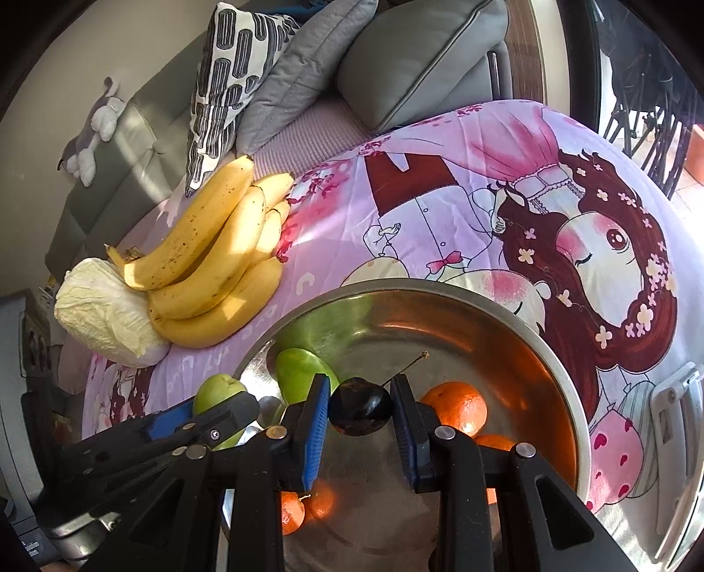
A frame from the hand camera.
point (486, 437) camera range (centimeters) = 11.4
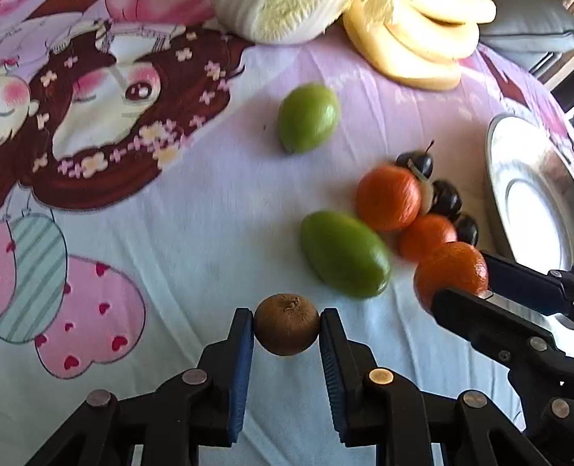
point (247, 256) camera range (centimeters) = 16.7
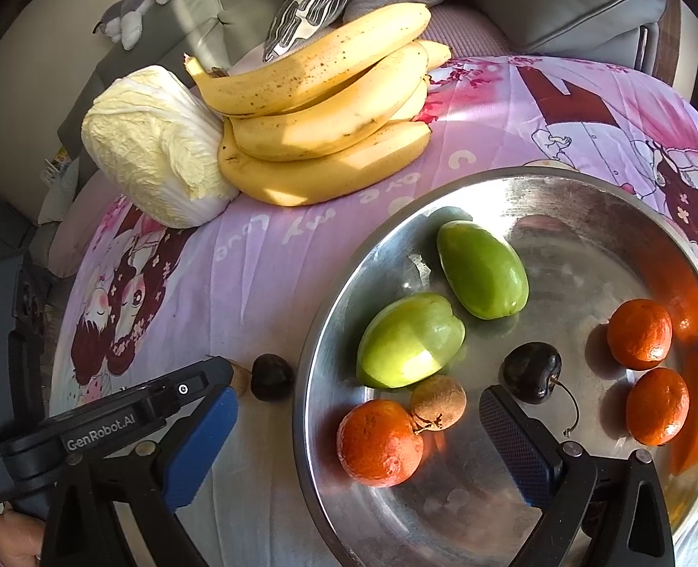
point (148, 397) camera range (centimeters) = 9.2
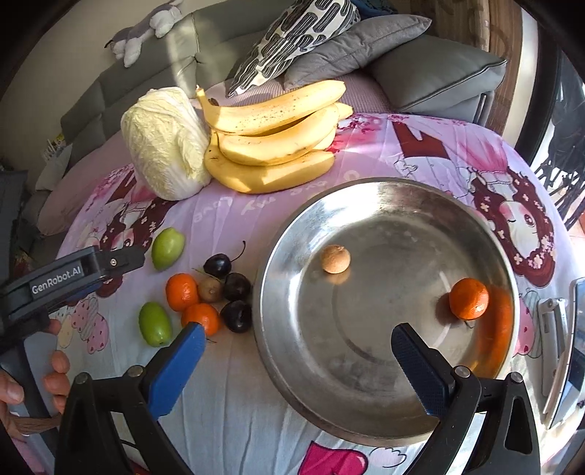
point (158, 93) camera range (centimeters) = 16.3
